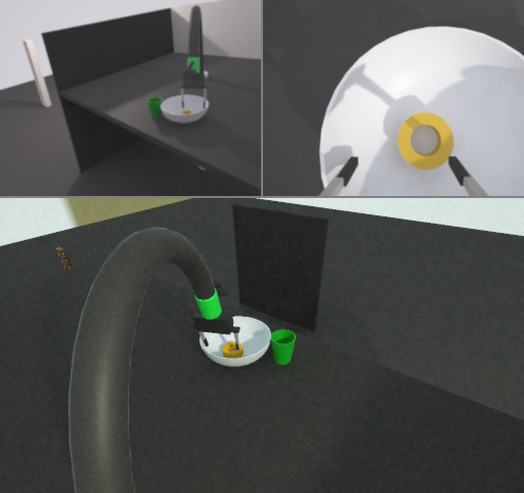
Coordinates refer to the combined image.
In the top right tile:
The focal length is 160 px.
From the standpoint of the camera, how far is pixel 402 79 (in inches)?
7.07

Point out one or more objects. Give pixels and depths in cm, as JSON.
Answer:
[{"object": "bowl", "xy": [484, 122], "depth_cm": 17.1}]

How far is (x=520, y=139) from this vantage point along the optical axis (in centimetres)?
14.6

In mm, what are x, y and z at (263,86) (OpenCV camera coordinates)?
(-167, -15, 214)

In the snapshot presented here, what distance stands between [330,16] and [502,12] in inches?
47.01

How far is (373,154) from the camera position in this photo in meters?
0.17

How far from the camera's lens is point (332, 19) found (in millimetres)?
230

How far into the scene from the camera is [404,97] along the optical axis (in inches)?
7.39

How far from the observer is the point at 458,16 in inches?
8.50

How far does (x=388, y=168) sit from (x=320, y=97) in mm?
121

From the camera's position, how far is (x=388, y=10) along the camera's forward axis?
22.7cm

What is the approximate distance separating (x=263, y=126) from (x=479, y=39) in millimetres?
261

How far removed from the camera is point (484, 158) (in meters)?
0.16

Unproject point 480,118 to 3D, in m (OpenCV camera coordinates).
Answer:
(0.101, 0.024, 0.174)
